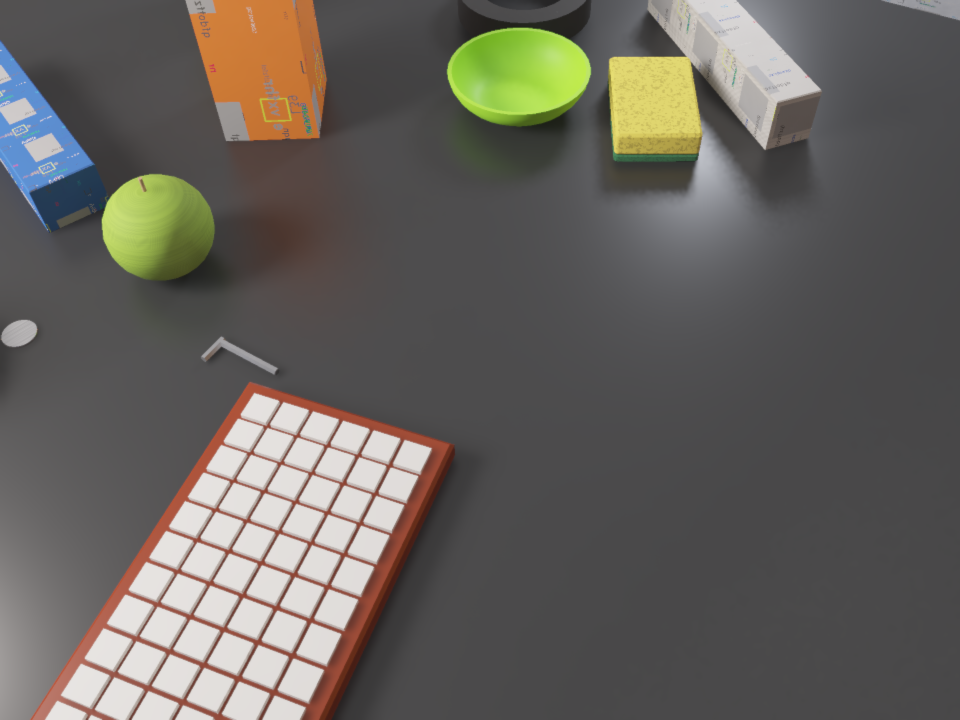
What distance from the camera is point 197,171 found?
72.2cm

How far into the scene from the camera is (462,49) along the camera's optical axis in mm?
755

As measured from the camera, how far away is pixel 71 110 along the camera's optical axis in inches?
30.31

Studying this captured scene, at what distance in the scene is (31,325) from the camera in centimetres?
63.2

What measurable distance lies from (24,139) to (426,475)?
38.8cm

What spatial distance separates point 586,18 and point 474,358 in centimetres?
36.1

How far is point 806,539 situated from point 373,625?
0.757ft

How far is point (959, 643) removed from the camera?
1.604 feet

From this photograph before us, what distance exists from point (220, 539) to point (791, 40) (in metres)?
0.59

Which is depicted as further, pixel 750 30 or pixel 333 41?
pixel 333 41

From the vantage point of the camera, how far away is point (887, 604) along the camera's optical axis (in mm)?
503

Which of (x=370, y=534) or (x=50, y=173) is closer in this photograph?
(x=370, y=534)

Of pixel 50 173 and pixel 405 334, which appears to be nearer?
pixel 405 334

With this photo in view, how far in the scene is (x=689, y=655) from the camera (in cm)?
48.9

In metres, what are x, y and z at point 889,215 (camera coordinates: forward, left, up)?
(0.674, -0.277, 0.098)

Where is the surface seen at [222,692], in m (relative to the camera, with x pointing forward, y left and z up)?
(0.467, 0.121, -0.156)

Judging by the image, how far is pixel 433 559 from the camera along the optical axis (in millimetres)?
525
